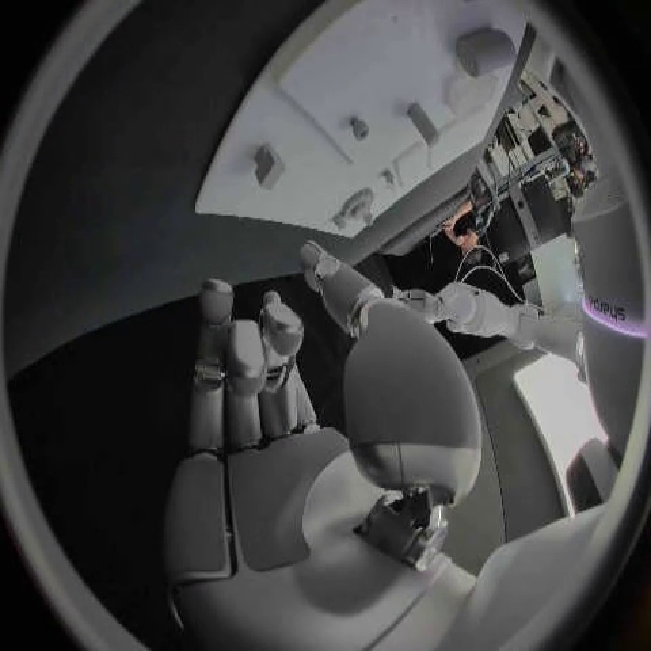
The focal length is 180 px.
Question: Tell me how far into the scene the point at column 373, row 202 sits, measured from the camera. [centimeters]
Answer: Around 32.7 centimeters.

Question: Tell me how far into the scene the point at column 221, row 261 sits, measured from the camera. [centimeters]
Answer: Around 23.7 centimeters.

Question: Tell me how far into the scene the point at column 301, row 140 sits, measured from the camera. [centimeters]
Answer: Around 12.9 centimeters.

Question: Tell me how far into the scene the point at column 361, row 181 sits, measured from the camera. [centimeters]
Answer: Around 23.6 centimeters.

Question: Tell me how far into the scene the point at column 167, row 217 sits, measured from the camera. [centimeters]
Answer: Around 11.8 centimeters.

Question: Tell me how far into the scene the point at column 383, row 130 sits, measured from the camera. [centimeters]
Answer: Around 15.1 centimeters.

